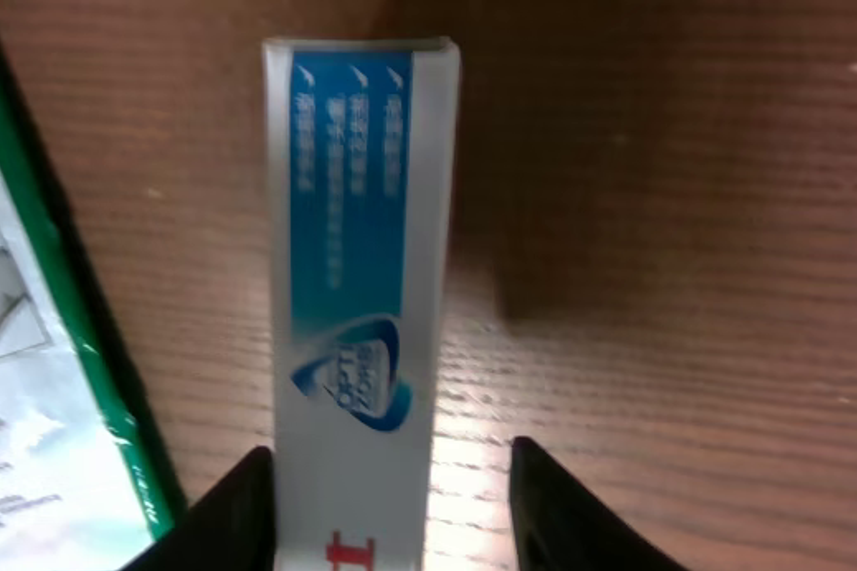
Along the tool axis, the pale green packet sits beyond the tool tip by 2.6 centimeters.
For alignment with the pale green packet, the direction of travel is left.
Seen from the wrist camera, the box @ <359, 96> is offset from the fingertips by 0.2 centimeters to the left.
